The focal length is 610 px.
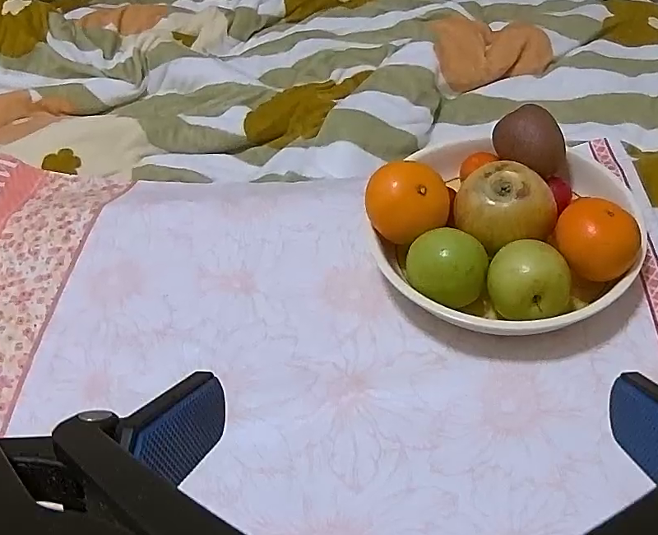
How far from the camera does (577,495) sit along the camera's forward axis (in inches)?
12.03

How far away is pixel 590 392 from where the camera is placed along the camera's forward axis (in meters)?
0.35

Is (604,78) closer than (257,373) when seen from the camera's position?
No

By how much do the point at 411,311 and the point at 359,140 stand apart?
424mm

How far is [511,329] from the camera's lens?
35.4 cm

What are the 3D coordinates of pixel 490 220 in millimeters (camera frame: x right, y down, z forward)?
(105, -30, 391)

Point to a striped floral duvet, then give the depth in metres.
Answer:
(240, 72), 1.011 metres

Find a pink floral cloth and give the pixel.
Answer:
(273, 319)

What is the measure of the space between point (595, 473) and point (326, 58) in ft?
2.84

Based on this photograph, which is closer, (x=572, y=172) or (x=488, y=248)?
(x=488, y=248)

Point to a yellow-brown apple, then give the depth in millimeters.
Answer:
(505, 207), 388 millimeters

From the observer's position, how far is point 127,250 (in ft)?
1.62

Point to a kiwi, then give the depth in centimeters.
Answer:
[530,141], 43.4 centimeters

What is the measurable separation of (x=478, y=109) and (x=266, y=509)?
733 mm

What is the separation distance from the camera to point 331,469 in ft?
1.13

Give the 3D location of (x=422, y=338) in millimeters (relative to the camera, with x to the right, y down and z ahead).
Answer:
(61, 47, 399)

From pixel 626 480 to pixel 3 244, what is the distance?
542mm

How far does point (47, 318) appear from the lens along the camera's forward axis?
0.46 meters

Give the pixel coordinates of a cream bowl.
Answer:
(589,185)

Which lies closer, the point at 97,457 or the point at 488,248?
the point at 97,457

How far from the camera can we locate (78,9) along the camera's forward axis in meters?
1.21

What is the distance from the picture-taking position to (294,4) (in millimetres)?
1194
